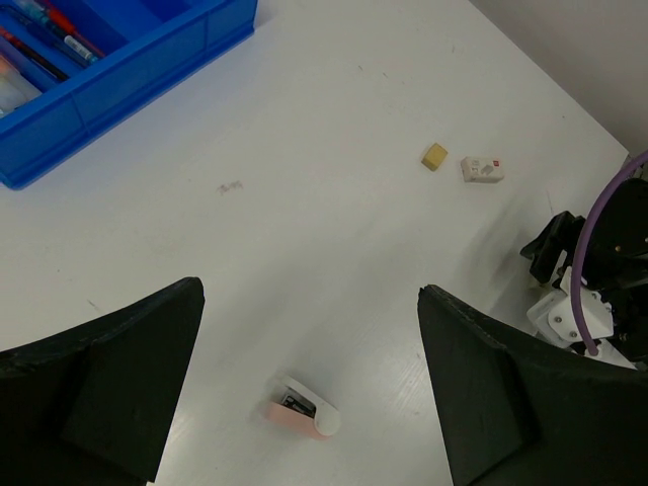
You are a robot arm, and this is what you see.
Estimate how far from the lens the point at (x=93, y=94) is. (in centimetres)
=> 35.6 cm.
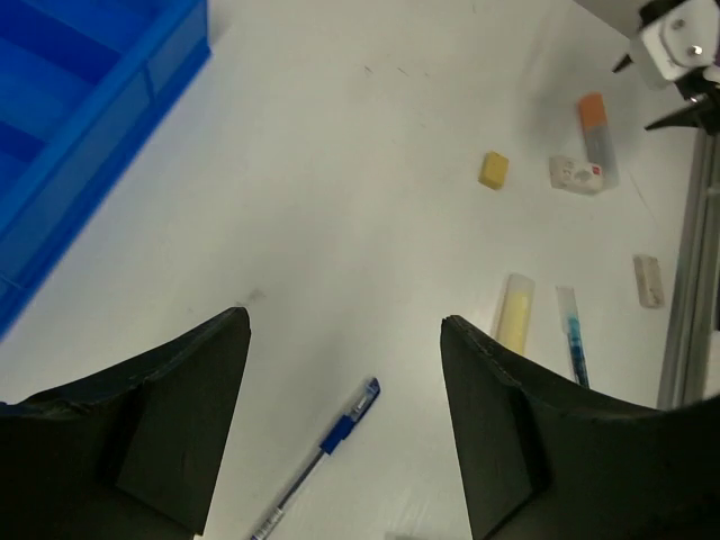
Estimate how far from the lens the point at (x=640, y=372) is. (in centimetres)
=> 42.8 cm.
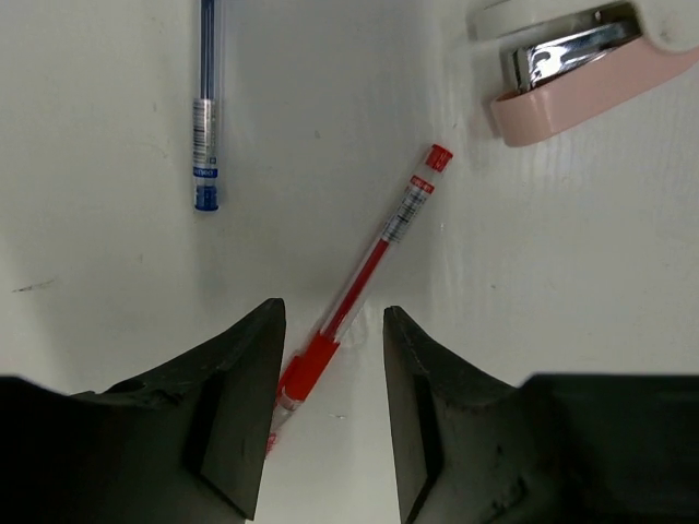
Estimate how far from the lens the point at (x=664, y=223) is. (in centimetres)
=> 16.6 cm.
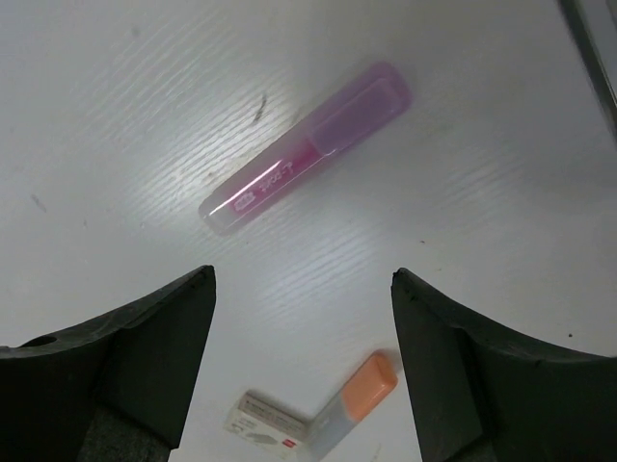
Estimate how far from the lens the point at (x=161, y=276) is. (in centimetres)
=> 23.4 cm.
